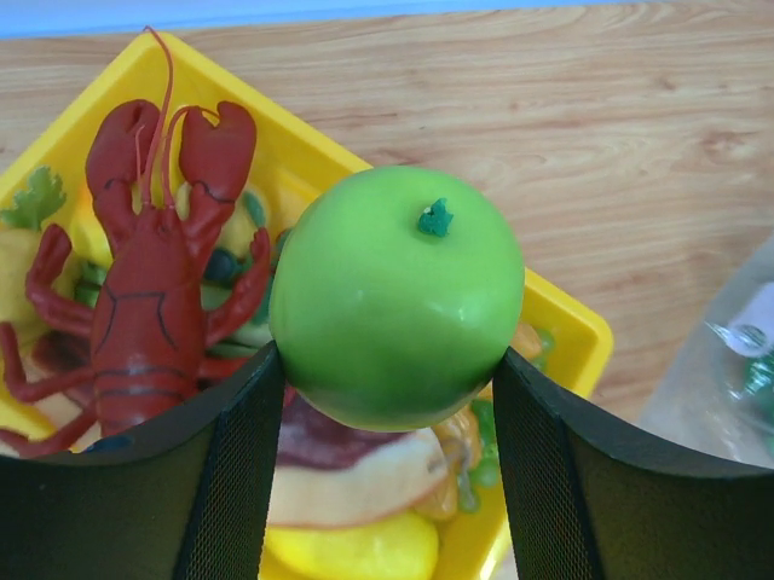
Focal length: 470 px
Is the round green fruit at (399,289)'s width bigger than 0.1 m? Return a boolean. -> false
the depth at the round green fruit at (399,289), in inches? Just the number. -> 4.4
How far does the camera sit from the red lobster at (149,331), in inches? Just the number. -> 8.6
